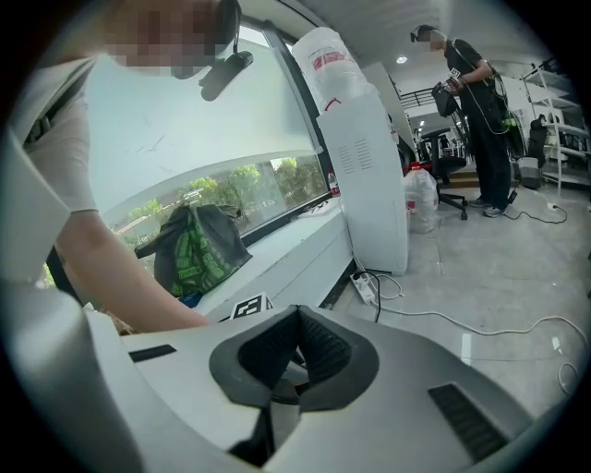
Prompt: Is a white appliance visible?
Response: yep

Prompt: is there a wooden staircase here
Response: nope

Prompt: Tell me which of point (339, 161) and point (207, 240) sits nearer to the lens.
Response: point (207, 240)

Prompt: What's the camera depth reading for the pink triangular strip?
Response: I don't see any pink triangular strip in this image.

